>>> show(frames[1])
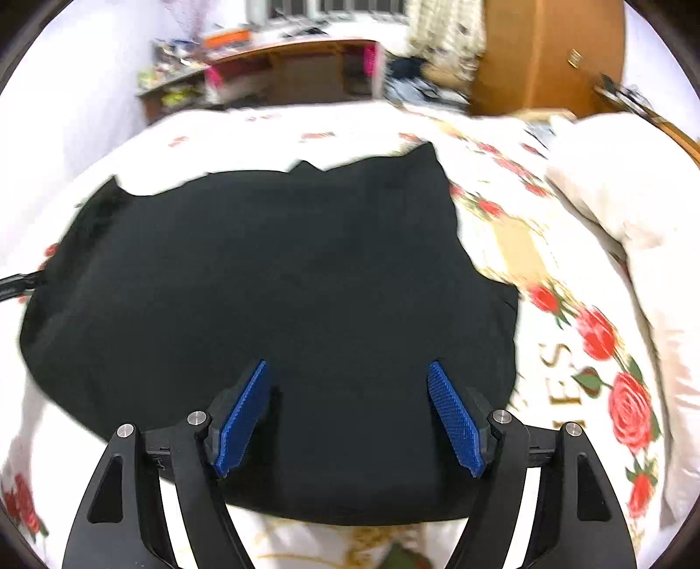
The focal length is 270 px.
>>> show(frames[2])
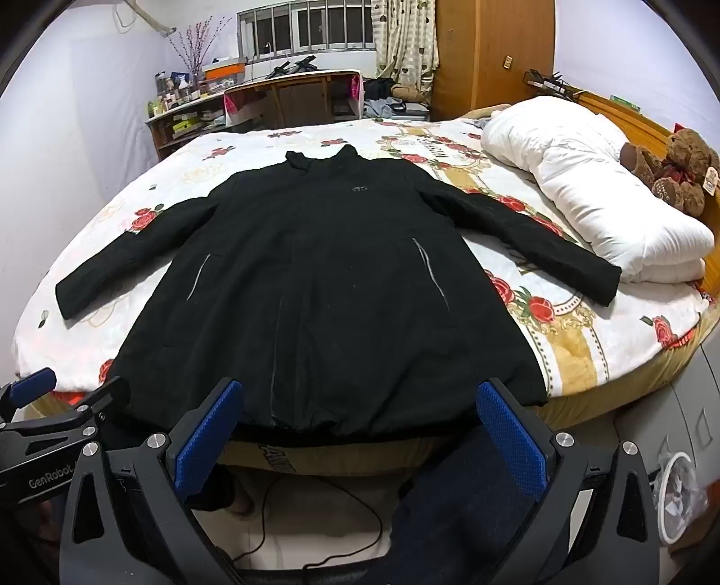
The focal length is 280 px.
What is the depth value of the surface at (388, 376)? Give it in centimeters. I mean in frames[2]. 25.8 centimetres.
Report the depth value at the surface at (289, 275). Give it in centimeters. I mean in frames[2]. 35.8 centimetres.
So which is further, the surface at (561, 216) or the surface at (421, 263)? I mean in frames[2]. The surface at (561, 216).
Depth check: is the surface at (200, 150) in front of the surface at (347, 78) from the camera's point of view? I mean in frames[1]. Yes.
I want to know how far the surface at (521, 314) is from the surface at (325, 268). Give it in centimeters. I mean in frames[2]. 28.5 centimetres.
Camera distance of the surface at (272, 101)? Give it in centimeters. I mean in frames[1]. 134.0 centimetres.
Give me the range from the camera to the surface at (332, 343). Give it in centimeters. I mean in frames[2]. 28.7 centimetres.
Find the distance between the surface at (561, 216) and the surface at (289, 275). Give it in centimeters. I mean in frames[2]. 70.3 centimetres.
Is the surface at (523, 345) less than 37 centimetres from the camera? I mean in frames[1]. Yes.
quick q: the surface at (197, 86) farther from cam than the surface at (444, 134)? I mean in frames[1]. Yes.
